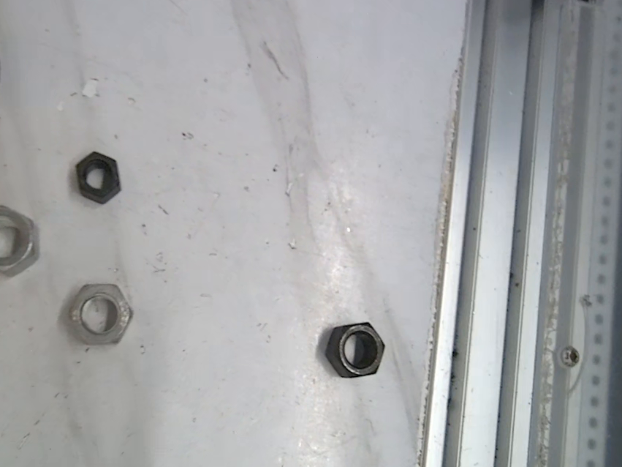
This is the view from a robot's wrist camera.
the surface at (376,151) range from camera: 0.27 m
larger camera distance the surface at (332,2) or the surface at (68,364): the surface at (332,2)
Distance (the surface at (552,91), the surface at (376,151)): 0.12 m
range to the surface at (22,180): 0.20 m
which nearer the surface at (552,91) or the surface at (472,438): the surface at (472,438)
